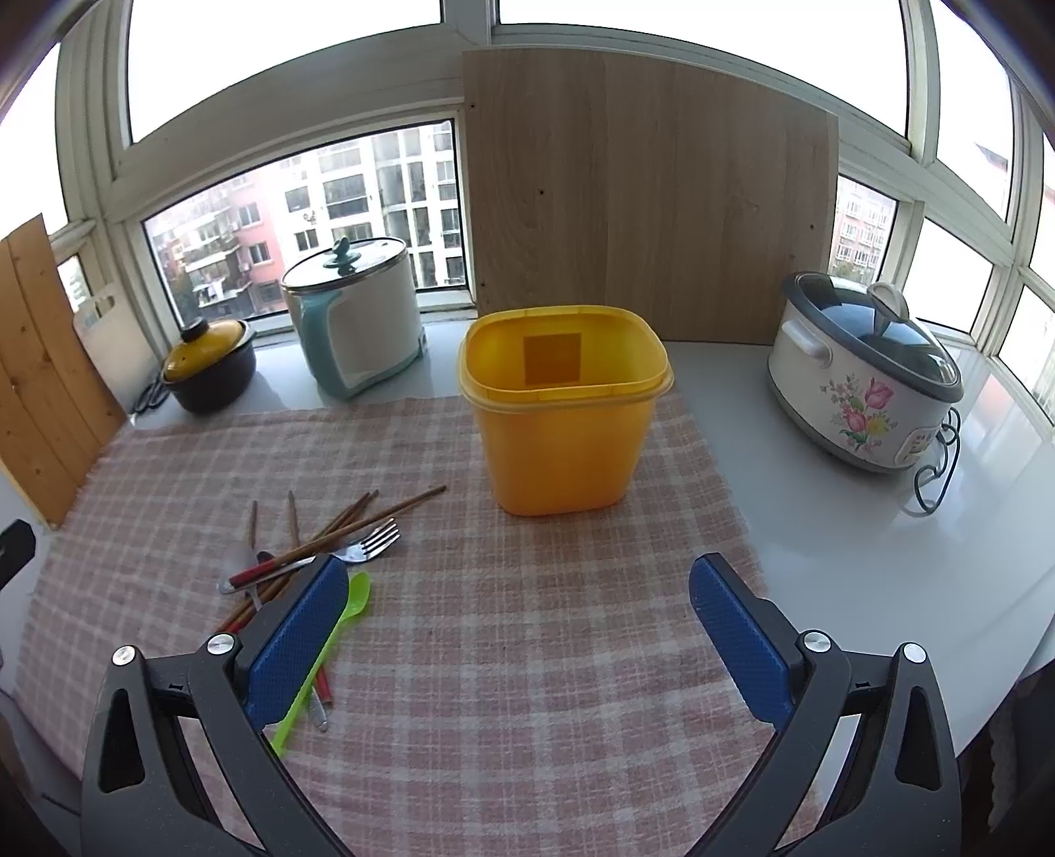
Query: How long is the yellow bin, as best you can tell (inches)?
Result: 6.8
Query: Give me the width of the yellow bin, please. I need it in inches.
Result: 4.8
Query: Estimate how far from the lens the yellow bin is. I need it in inches.
Result: 10.9
